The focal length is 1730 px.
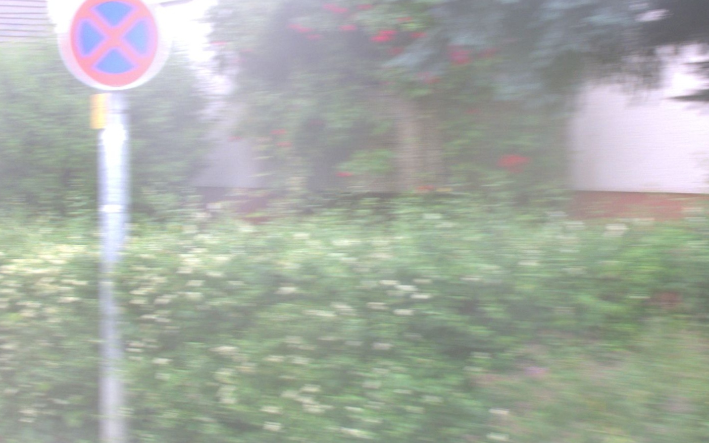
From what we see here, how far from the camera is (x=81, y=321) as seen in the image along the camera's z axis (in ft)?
33.8

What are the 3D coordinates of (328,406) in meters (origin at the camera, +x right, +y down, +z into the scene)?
(-0.13, 0.91, 8.58)

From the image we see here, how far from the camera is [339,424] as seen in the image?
854 cm

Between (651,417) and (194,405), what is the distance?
3436mm

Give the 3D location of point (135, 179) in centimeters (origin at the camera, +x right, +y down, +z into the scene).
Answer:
(-238, -45, 1879)

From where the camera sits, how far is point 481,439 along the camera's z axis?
774 centimetres

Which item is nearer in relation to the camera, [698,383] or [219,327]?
[698,383]

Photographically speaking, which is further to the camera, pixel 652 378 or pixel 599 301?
pixel 599 301

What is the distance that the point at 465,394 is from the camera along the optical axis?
7.72m

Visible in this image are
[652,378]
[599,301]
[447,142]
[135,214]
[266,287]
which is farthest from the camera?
[135,214]

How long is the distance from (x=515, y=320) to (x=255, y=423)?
211 centimetres

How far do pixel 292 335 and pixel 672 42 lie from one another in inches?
173

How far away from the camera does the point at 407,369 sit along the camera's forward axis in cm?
801

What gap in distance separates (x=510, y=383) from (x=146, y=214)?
11800mm

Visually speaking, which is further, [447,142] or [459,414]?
[447,142]

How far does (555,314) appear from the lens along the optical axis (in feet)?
24.7

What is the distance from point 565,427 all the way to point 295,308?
6.79ft

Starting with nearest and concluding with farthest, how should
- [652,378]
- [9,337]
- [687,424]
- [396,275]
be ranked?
1. [687,424]
2. [652,378]
3. [396,275]
4. [9,337]

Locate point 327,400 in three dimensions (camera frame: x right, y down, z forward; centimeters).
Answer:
(-13, 88, 857)

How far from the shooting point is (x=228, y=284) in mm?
9317

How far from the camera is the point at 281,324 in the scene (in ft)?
28.7

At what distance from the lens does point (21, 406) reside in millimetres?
11453

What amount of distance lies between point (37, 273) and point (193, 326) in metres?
1.53
